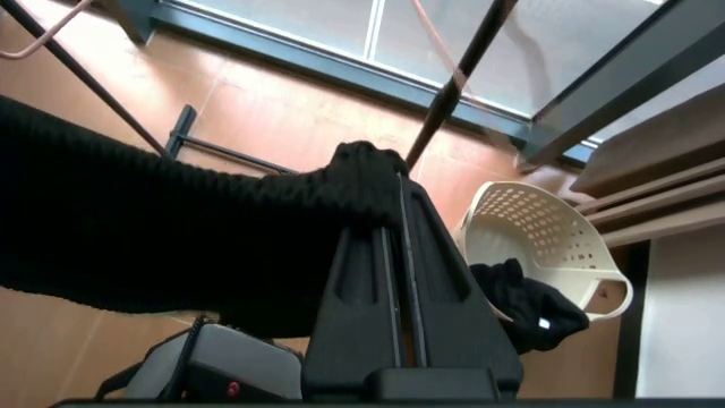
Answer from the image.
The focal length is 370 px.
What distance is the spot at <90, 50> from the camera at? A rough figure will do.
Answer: 1.3 metres.
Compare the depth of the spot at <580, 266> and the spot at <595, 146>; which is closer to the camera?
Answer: The spot at <580, 266> is nearer.
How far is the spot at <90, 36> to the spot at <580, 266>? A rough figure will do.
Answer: approx 1.9 metres
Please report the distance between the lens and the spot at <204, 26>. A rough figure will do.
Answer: Close to 1.4 metres.
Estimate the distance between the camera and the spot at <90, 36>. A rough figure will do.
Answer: About 1.4 metres from the camera.
